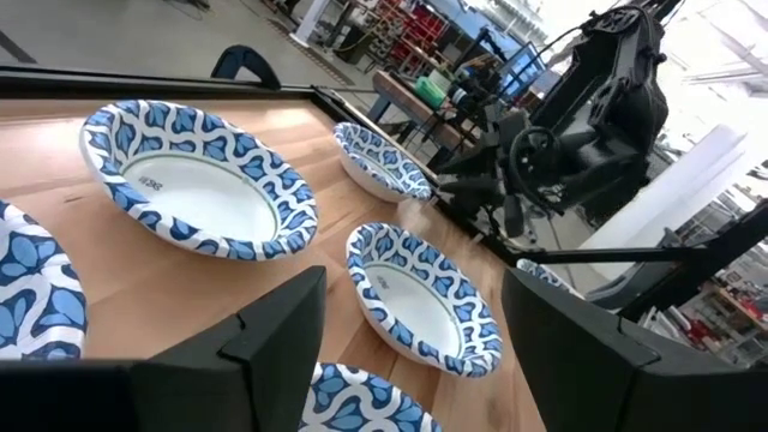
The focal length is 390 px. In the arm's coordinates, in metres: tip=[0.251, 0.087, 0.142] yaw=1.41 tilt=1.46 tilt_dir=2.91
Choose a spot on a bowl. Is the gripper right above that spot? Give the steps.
Bowl: pixel (187, 173)
Going straight down, the gripper lands: below the image
Gap right in the image ≈ -0.125 m
Gap up in the image ≈ 0.240 m
Image right, in the arm's axes = (cos(yaw), sin(yaw)) = (cos(1.41), sin(1.41)) = (0.160, 0.987)
Image up, in the arm's axes = (-sin(yaw), cos(yaw)) = (-0.987, 0.160)
Move = gap right × image right + gap up × image up = -0.125 × (0.160, 0.987) + 0.240 × (-0.987, 0.160) = (-0.257, -0.085) m
Goal = tip + move = (0.251, 0.087) + (-0.257, -0.085) = (-0.006, 0.002) m
Length of the move = √((-0.257)² + (-0.085)²) = 0.271 m
Lined up (within 0.02 m)? 0.271 ≥ 0.02, so no
